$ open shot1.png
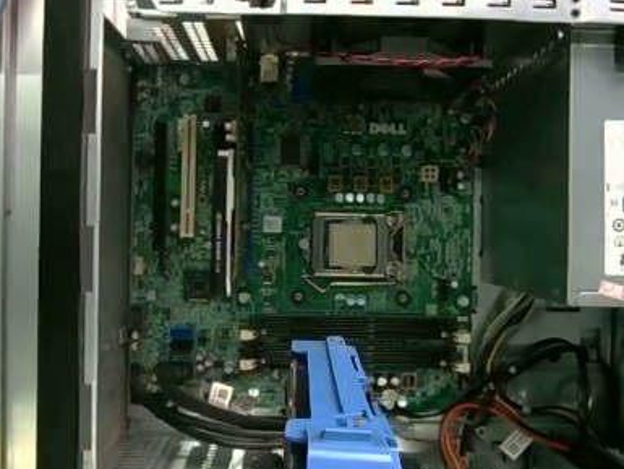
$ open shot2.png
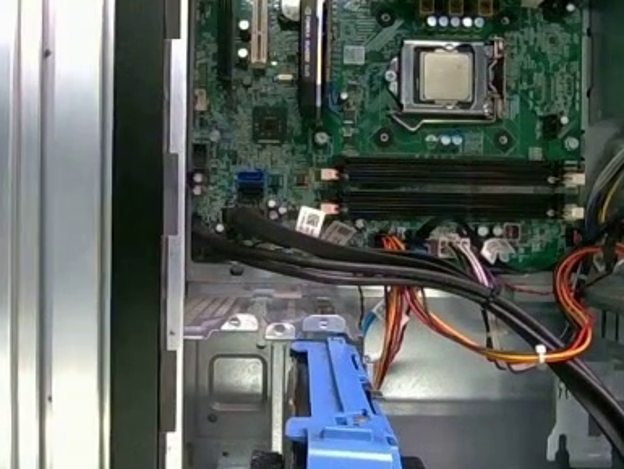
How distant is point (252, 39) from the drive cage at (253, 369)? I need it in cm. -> 20.5 cm
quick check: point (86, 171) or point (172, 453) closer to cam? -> Point (172, 453)
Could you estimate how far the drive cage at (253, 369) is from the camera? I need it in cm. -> 41.1 cm
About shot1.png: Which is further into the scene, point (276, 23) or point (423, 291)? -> Point (423, 291)
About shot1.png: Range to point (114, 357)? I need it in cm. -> 42.7 cm
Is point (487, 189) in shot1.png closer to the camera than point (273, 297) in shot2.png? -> No
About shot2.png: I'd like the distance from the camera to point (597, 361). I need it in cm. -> 36.6 cm
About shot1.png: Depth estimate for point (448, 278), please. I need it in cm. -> 45.7 cm
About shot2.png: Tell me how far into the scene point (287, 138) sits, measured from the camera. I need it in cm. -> 39.5 cm
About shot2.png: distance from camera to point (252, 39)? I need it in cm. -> 38.3 cm
